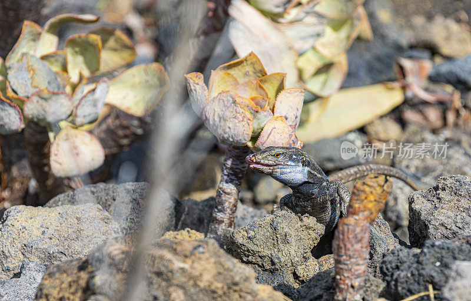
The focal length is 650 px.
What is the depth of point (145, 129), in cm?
74.3
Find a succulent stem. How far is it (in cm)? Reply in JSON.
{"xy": [228, 193], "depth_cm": 57.9}
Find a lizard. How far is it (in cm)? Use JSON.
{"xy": [315, 182], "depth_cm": 56.2}
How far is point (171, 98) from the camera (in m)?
0.39
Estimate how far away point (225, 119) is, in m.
0.52
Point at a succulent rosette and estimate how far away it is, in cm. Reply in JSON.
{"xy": [246, 104], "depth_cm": 53.0}
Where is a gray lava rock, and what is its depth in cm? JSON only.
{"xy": [120, 203], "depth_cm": 60.3}
